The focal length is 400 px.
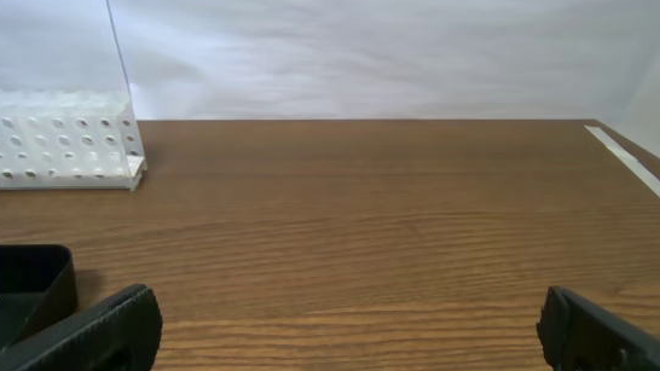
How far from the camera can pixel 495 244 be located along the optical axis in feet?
1.283

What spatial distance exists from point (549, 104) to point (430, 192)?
35.0cm

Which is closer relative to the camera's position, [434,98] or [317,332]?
[317,332]

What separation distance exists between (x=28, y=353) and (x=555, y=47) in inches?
28.13

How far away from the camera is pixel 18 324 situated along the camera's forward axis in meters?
0.297

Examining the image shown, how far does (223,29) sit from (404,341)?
46.1 centimetres

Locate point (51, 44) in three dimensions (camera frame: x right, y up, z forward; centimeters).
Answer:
(-36.5, 18.6, 53.5)

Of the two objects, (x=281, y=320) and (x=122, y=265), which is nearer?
(x=281, y=320)

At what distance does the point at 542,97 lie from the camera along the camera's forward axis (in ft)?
2.134

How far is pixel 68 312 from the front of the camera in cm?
29.8

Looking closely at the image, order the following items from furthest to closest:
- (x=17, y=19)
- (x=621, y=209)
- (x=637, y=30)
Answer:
1. (x=637, y=30)
2. (x=17, y=19)
3. (x=621, y=209)

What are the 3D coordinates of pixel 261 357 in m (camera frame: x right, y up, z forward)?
(-0.048, -0.121, 0.279)

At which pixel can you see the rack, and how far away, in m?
(48, 143), 0.418 m

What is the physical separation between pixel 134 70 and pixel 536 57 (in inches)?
23.65

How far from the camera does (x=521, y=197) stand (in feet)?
1.532

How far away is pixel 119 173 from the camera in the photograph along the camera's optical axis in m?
0.444

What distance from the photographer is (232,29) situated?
547 millimetres

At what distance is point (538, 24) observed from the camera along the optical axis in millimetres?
580

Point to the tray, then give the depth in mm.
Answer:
[18, 274], 324 mm
